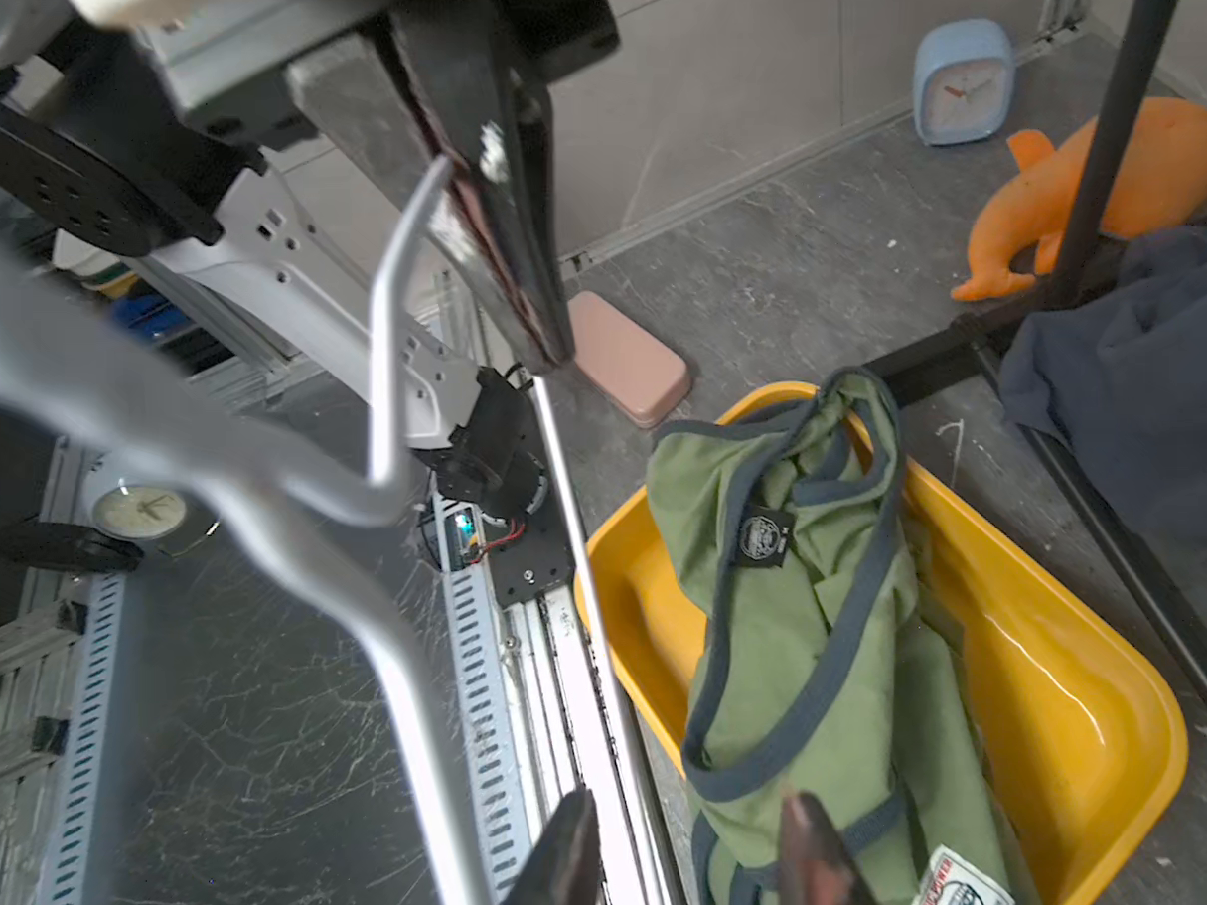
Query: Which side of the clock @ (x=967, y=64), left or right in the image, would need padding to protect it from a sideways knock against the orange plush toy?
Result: Right.
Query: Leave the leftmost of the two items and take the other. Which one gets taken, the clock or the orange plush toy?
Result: The orange plush toy.
